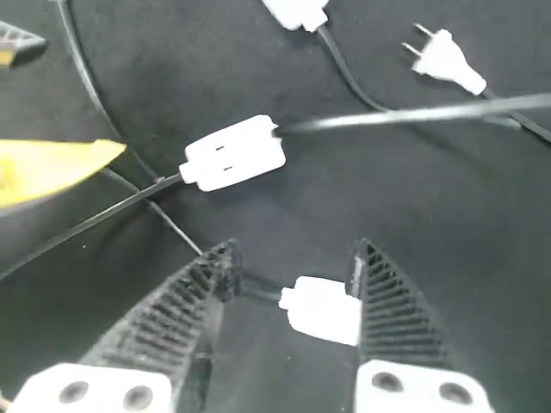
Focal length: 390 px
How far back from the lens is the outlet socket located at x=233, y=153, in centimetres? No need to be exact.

21 cm

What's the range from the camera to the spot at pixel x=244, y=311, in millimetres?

235 mm

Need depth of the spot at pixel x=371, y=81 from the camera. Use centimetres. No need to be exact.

23 cm

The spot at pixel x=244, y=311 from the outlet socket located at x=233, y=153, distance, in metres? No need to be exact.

0.10 m

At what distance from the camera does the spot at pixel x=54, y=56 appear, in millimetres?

224 mm

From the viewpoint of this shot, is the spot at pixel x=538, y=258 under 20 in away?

yes

